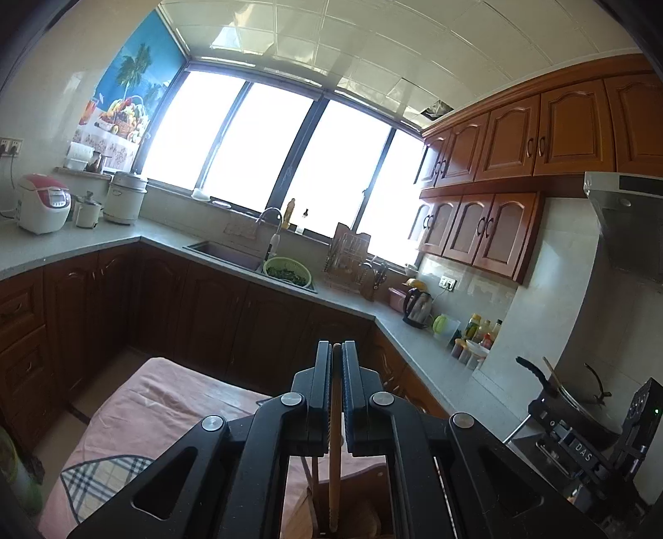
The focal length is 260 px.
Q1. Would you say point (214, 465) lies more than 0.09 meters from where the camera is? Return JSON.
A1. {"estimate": false}

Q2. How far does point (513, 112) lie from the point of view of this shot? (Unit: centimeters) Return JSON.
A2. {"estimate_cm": 91.5}

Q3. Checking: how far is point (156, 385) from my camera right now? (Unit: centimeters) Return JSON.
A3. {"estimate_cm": 37.3}

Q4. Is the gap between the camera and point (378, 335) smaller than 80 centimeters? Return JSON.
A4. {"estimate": false}

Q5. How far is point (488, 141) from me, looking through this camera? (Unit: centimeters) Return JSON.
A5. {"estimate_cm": 110.0}

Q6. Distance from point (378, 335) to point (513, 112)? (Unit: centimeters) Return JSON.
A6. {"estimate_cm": 145.1}

